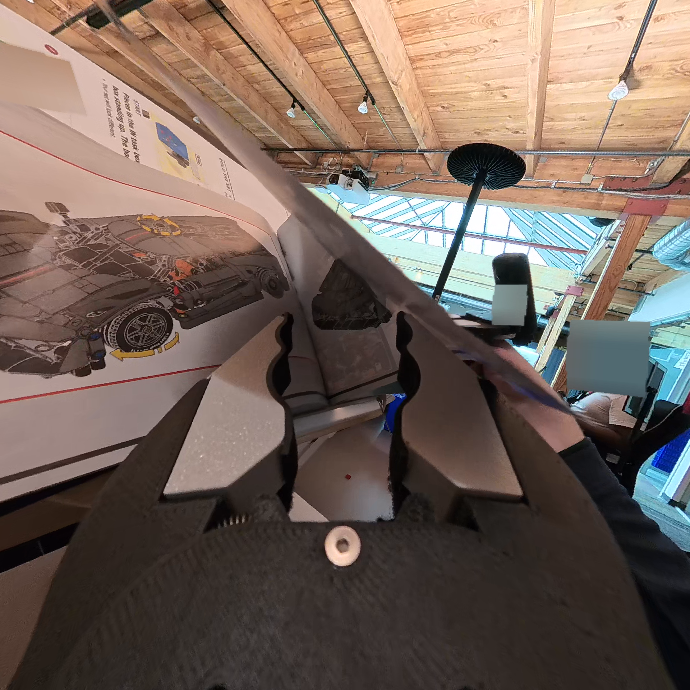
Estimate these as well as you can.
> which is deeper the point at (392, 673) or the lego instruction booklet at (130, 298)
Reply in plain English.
From the camera's viewpoint, the farther of the point at (392, 673) and the lego instruction booklet at (130, 298) is the lego instruction booklet at (130, 298).
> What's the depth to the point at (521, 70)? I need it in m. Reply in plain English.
Relative to the camera, the point at (521, 70) sits at a depth of 2.670 m.
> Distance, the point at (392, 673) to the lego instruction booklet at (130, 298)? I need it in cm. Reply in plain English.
The lego instruction booklet at (130, 298) lies at a distance from the point at (392, 673) of about 17.0 cm.
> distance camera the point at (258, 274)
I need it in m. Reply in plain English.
From where the picture was taken, the point at (258, 274) is about 0.221 m away.
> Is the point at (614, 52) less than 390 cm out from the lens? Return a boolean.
true
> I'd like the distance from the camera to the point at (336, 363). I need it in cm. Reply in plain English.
The point at (336, 363) lies at roughly 24.5 cm from the camera.
